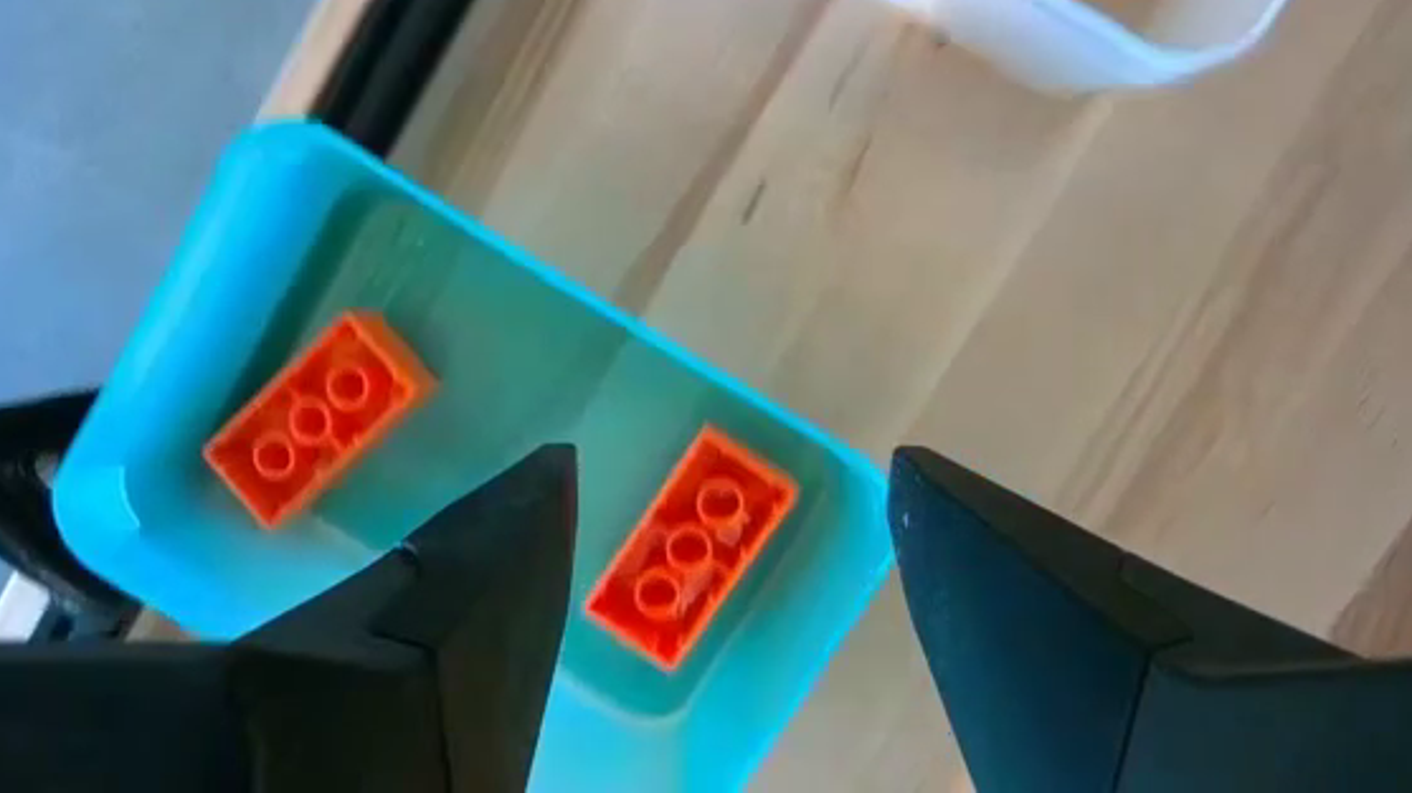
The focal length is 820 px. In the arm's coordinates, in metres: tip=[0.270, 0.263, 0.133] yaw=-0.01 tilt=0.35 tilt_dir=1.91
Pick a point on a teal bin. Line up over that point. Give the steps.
Teal bin: at (188, 399)
Where the gripper would land: (768, 399)
Gap right in the picture ≈ -0.167 m
Gap up in the picture ≈ 0.002 m
Picture right, in the arm's axes = (cos(yaw), sin(yaw)) = (cos(-0.01), sin(-0.01)) = (1.000, -0.010)
Picture up, in the arm's axes = (-sin(yaw), cos(yaw)) = (0.010, 1.000)
Move = gap right * picture right + gap up * picture up = -0.167 * (1.000, -0.010) + 0.002 * (0.010, 1.000) = (-0.167, 0.004) m
New position = tip + move = (0.270, 0.263) + (-0.167, 0.004) = (0.103, 0.267) m
Length of the move = sqrt((-0.167)^2 + 0.004^2) = 0.167 m
Lined up before the move (within 0.02 m)? 0.167 >= 0.02, so no
